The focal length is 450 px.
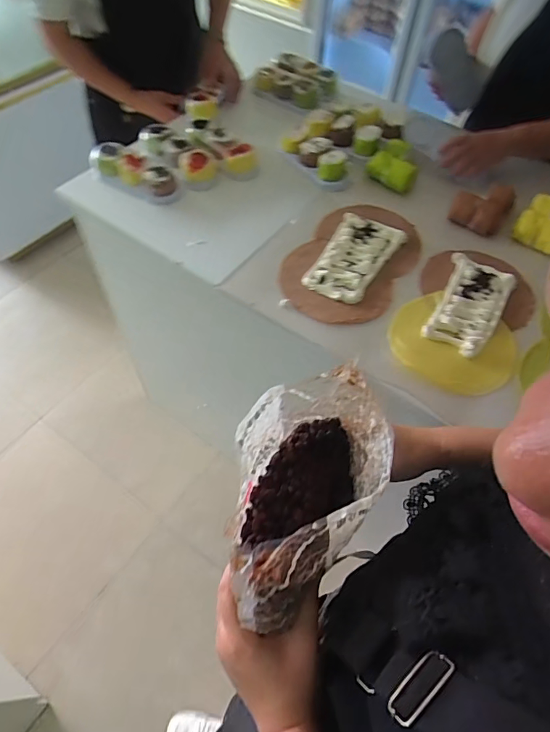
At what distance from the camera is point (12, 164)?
1.536 m

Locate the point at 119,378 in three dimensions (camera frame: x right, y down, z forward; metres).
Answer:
(-0.576, 0.047, 1.668)

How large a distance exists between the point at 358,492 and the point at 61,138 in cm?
148.6

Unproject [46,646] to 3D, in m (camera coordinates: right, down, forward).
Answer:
(-0.719, 0.884, 1.419)

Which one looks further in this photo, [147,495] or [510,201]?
[147,495]

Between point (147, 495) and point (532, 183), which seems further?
point (147, 495)

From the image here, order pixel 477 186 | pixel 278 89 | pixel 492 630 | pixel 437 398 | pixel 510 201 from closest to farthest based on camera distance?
pixel 492 630 < pixel 437 398 < pixel 510 201 < pixel 477 186 < pixel 278 89

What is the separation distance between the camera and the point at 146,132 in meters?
0.999

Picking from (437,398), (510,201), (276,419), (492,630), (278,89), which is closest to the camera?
(492,630)

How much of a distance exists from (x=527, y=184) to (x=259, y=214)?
0.656m

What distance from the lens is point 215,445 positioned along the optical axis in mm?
1693

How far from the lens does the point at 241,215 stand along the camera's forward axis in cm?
97.2

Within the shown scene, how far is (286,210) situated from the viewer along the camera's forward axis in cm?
99.9

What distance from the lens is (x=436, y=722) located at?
19.1 cm

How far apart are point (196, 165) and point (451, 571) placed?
94.8cm

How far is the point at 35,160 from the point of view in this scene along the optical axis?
150.8cm

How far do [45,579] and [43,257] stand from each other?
130.2 cm

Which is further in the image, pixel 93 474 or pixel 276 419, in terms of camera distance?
pixel 93 474

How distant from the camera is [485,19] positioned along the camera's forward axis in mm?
1185

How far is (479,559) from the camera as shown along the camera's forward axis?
255 mm

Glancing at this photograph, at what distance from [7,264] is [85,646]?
1563 millimetres

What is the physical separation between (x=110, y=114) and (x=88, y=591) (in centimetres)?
150.8

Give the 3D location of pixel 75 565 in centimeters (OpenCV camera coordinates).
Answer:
(-69.1, 69.1, 155.7)
